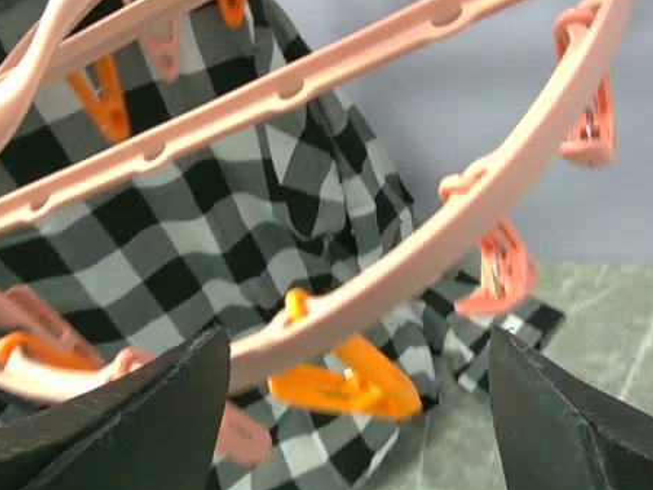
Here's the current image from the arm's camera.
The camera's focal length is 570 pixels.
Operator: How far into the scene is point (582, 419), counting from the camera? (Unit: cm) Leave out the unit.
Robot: 8.2
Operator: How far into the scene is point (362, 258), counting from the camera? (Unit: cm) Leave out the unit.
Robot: 55.1
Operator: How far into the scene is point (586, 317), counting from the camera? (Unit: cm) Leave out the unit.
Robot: 52.2
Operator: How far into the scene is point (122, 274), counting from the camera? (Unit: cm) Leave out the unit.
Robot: 49.9
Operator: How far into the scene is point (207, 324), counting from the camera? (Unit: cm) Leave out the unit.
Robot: 57.1
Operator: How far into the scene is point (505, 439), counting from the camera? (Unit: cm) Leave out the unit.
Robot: 12.3
